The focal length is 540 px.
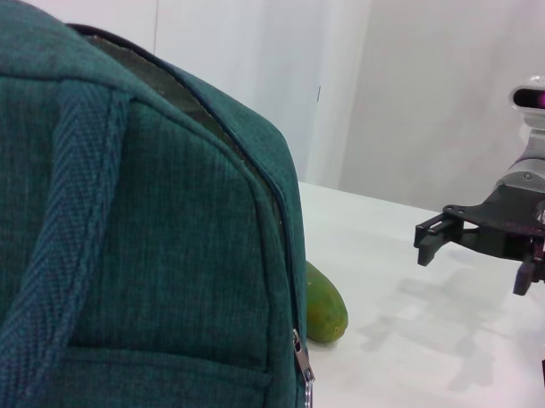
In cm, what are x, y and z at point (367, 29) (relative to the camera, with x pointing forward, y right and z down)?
(164.0, 28.3, -52.3)

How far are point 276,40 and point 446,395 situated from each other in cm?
87.5

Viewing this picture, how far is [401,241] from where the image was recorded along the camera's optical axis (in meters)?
0.727

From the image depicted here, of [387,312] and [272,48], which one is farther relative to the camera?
[272,48]

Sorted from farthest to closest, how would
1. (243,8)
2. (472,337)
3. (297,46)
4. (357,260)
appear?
(297,46) → (243,8) → (357,260) → (472,337)

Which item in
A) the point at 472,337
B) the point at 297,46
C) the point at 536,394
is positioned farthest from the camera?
the point at 297,46

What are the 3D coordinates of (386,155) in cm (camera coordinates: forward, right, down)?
(168.0, 35.0, -14.8)

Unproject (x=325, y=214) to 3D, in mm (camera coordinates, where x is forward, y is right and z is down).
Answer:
(775, 76, 15)

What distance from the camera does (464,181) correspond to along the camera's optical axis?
1615mm

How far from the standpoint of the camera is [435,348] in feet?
1.520

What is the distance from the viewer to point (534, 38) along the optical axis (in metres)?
1.544

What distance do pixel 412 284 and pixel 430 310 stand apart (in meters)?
0.058

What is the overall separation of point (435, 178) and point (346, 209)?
0.903 metres

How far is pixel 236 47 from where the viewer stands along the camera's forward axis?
3.221 feet

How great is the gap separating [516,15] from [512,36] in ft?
0.182

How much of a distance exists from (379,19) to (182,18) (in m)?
0.969

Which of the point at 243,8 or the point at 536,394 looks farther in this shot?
the point at 243,8

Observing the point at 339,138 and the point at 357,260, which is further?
the point at 339,138

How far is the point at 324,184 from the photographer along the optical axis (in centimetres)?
164.5

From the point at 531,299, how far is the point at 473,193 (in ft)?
3.489

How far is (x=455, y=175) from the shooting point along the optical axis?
1.620 metres

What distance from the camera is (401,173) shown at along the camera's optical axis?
1.668m

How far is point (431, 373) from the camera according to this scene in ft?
1.392
